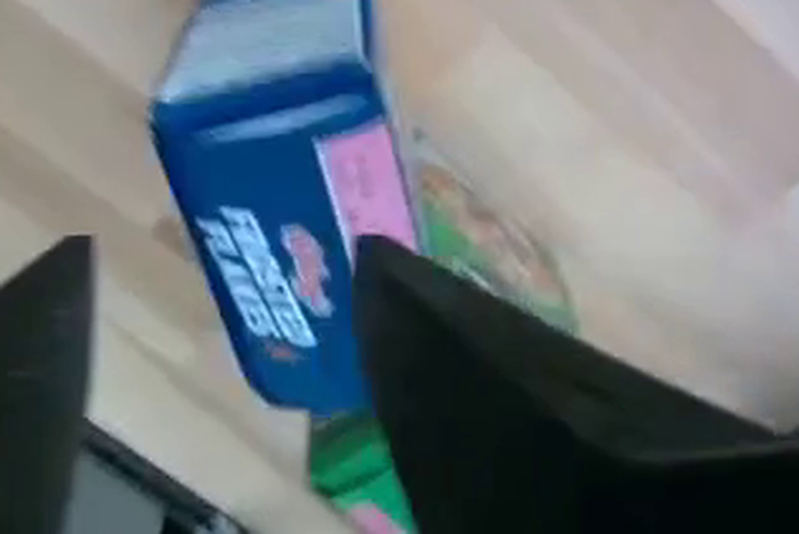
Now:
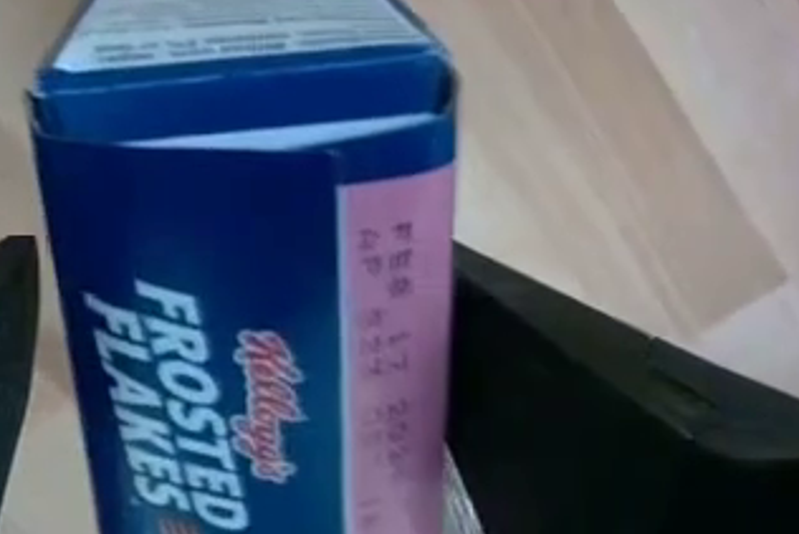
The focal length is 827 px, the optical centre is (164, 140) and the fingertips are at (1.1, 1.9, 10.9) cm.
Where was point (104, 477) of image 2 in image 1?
[229, 320]
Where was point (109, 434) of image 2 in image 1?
[226, 295]
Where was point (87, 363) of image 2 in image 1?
[205, 256]
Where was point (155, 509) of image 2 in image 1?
[262, 338]
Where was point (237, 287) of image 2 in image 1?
[273, 202]
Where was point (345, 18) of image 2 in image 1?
[325, 43]
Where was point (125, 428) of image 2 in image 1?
[233, 291]
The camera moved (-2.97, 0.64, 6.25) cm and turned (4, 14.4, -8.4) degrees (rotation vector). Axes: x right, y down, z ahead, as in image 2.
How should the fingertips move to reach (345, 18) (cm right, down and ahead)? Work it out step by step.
Match in image 1: (325, 43)
Lens distortion: small
With the camera's turn undone = (325, 43) rotated by (-4, -14.4, 8.4) degrees = (123, 111)
Shift in x = 123 - 345 = -222 px
Pixels from centre = 123 - 164 = -41 px
Depth = (focal length · move right - pixels from centre · move ahead) / shift = (827 · (-2.97) - (-41) · 6.25) / (-222) = (-2456.19 - (-256.25)) / (-222) = -2199.94 / (-222) = 9.9 cm
Right of the camera = (x - centre x) · depth / focal length = (345 - 164) · 9.9 / 827 = 2.2 cm
Down from the camera = (y - centre y) · depth / focal length = (18 - 140) · 9.9 / 827 = -1.5 cm
From the fingertips = (right, down, depth) - fingertips = (2.2, -1.5, 9.9) - (1.1, 1.9, 10.9) = (1.1, -3.4, -1.0) cm
Would closing now pinch that exact spot? no
